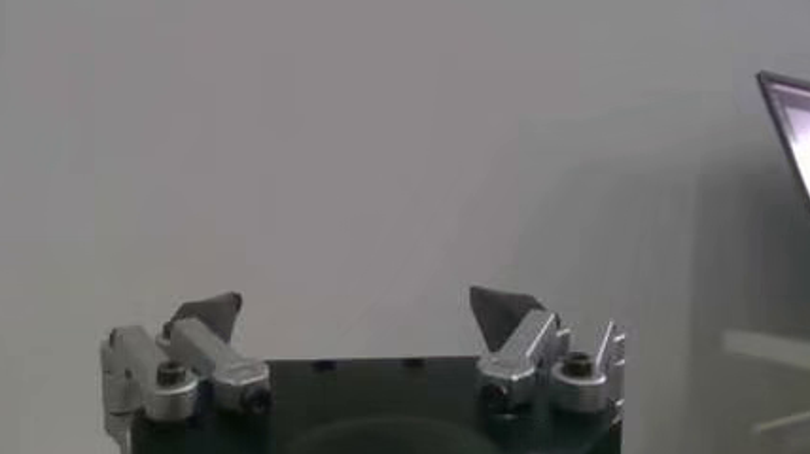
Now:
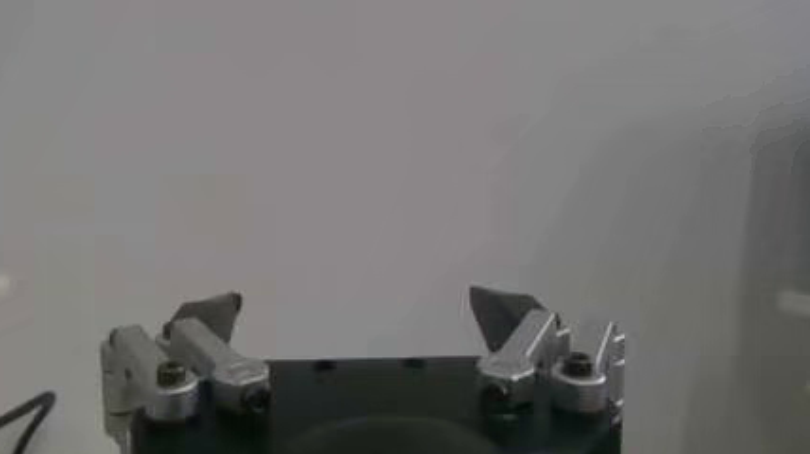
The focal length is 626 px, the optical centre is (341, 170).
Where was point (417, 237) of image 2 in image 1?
[368, 287]
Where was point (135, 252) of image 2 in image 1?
[77, 311]
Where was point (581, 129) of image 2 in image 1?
[529, 175]
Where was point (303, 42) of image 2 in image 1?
[250, 94]
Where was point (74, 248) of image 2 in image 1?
[13, 309]
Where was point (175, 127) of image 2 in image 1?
[119, 181]
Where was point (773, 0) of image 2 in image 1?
[709, 47]
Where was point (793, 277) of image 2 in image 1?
[741, 315]
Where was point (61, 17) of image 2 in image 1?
[1, 72]
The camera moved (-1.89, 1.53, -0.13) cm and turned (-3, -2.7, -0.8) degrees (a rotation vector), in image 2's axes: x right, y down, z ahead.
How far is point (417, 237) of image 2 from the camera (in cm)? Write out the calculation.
In image 1: (368, 287)
Lens distortion: small
Without the rotation = (368, 287) rotated by (3, 2.7, 0.8) degrees = (396, 254)
Parallax in x = 396 − 417 = -21 px
Pixels from centre = 396 − 341 = 55 px
Depth = (focal length × move right − pixels from centre × move ahead) / parallax = (626 × (-1.89) − 55 × (-0.13)) / (-21) = (-1183.14 − (-7.15)) / (-21) = -1175.99 / (-21) = 56.0 cm
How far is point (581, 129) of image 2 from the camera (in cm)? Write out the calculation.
In image 1: (529, 175)
Lens distortion: small
Without the rotation = (529, 175) rotated by (3, 2.7, 0.8) degrees = (562, 145)
Parallax in x = 562 − 581 = -19 px
Pixels from centre = 562 − 341 = 221 px
Depth = (focal length × move right − pixels from centre × move ahead) / parallax = (626 × (-1.89) − 221 × (-0.13)) / (-19) = (-1183.14 − (-28.73)) / (-19) = -1154.41 / (-19) = 60.8 cm
